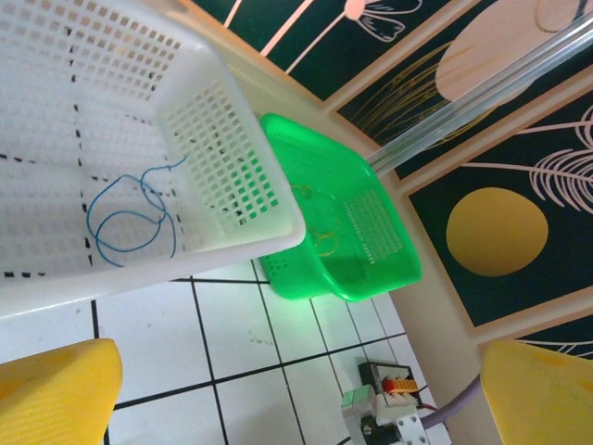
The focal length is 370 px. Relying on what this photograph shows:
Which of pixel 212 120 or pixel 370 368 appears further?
pixel 370 368

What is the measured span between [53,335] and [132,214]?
0.129 meters

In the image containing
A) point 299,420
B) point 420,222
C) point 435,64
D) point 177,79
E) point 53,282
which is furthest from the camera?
point 420,222

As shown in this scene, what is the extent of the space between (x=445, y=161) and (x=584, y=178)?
0.810 feet

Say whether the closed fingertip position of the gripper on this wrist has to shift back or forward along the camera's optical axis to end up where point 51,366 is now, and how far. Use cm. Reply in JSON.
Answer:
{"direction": "back", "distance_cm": 1.9}

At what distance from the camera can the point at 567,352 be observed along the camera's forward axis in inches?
24.67

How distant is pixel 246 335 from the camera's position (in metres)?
0.392

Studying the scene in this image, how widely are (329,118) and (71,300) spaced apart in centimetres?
60.0

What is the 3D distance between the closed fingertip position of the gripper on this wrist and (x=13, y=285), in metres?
0.245

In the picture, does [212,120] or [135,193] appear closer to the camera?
[135,193]

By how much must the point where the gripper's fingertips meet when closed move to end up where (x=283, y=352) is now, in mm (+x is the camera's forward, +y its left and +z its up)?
(329, 14, -114)

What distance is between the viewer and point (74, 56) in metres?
0.347

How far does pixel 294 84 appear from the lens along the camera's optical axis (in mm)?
589

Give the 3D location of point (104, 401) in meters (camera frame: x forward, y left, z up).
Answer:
(0.087, 0.046, -0.042)

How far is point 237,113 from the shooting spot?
0.410m

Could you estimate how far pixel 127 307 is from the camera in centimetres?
30.3

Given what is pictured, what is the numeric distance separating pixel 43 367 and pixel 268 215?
31.9 centimetres

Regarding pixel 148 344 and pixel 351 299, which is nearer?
pixel 148 344

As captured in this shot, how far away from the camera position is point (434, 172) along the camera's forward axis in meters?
0.809

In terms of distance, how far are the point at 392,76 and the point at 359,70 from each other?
7.5 cm

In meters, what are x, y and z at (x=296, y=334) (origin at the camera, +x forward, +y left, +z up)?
(0.459, -0.003, -0.137)

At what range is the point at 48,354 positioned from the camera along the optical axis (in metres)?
0.081

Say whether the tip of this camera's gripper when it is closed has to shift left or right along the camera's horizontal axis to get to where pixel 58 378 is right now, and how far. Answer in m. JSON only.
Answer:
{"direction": "left", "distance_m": 0.048}

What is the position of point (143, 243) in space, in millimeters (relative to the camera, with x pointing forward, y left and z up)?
(341, 141, -17)

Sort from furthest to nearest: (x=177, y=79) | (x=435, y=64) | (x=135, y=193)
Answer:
(x=435, y=64), (x=177, y=79), (x=135, y=193)

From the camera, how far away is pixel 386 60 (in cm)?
60.6

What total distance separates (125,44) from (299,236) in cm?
25.9
